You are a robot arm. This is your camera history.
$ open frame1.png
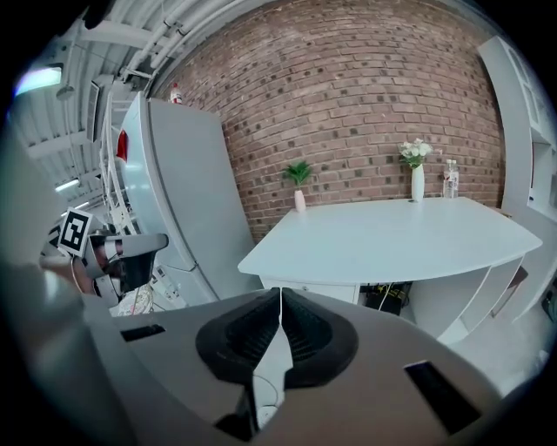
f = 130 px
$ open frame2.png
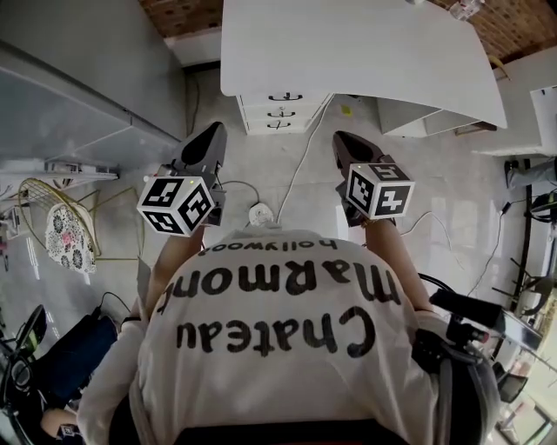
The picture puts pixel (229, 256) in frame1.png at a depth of seventy-eight centimetres.
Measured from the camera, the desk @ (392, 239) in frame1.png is thirty-three centimetres away.
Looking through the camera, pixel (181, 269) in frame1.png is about fifty-four centimetres away.
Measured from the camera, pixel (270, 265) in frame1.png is thirty-seven centimetres away.
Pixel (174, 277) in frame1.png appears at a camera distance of sixty-six centimetres.
